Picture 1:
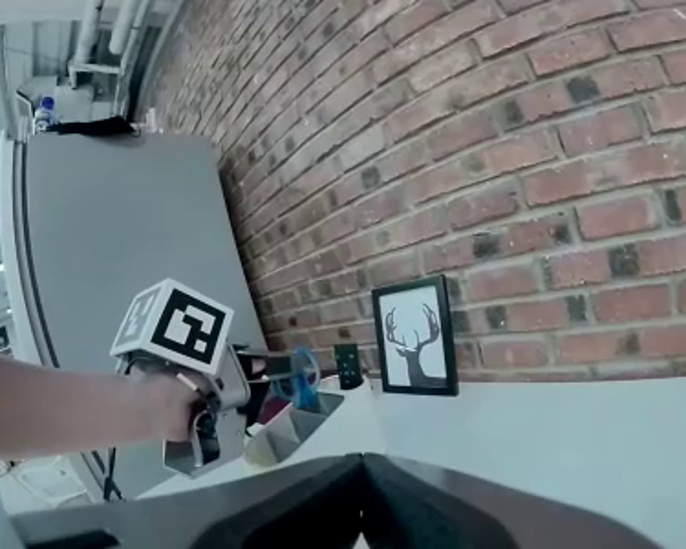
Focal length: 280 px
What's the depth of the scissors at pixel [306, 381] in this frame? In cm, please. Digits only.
33.3
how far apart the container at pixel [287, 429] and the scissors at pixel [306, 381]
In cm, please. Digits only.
7.1
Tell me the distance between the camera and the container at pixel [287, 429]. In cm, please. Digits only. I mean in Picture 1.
32.4
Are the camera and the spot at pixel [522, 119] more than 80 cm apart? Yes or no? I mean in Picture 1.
No.
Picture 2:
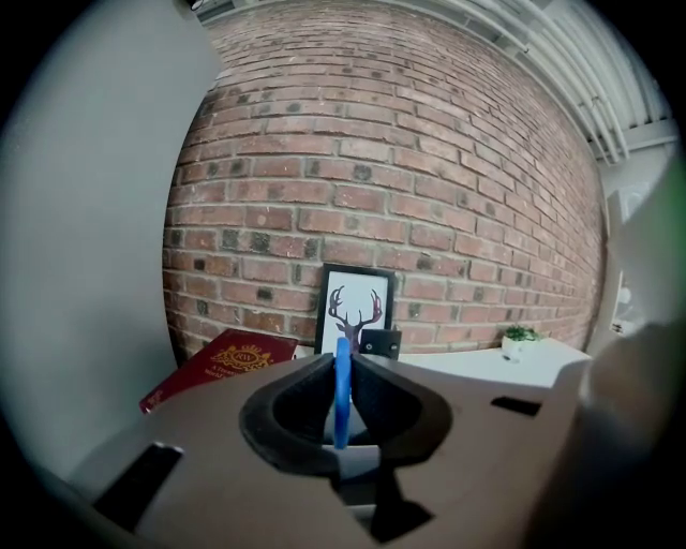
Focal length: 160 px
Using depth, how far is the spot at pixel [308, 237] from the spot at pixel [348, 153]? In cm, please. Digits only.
21.1
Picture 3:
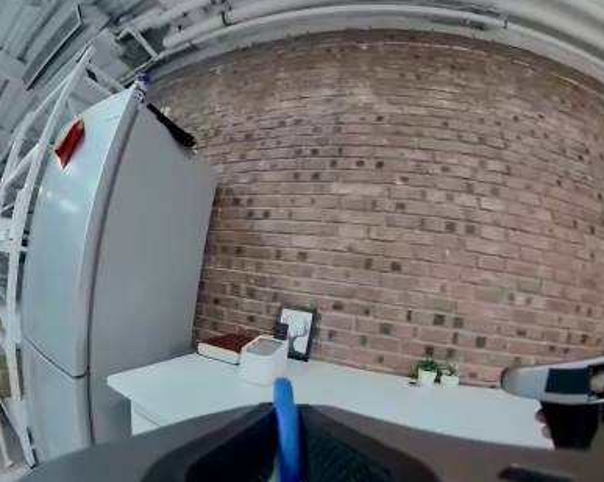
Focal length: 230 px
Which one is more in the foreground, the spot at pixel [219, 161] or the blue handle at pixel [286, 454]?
blue handle at pixel [286, 454]
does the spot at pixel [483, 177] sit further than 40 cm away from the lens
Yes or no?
Yes.
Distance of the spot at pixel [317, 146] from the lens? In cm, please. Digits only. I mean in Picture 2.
30.7
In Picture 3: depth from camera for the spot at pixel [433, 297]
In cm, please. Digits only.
81.0
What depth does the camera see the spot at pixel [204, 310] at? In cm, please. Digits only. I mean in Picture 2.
34.4
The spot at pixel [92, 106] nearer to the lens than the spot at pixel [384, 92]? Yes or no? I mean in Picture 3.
Yes.
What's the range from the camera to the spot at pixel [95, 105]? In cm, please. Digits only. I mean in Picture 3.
60.1
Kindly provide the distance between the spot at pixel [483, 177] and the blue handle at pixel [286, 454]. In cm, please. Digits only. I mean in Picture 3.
116.4
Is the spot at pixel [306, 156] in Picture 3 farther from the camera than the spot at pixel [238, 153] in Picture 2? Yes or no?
Yes.
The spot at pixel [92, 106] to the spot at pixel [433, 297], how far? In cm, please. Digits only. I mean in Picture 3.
138.7
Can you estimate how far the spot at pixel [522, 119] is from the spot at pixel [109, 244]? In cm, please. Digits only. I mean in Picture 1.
80.6
